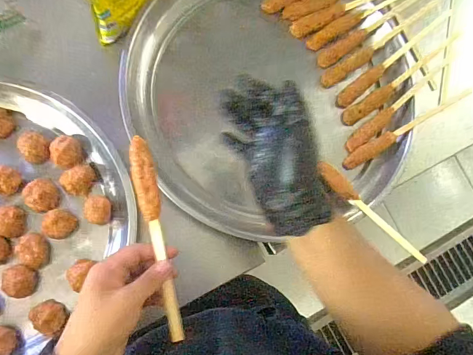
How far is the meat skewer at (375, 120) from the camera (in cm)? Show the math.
Edge pixels: (345, 149), (448, 66)
Actual size ≈ 20.9 cm
Size in the image = √((448 − 345)² + (149 − 66)²) = 132 px
Focal length ≈ 360 px
Depth = focal length × actual size ÷ size in the image = 360 × 20.9 ÷ 132 = 57.0 cm
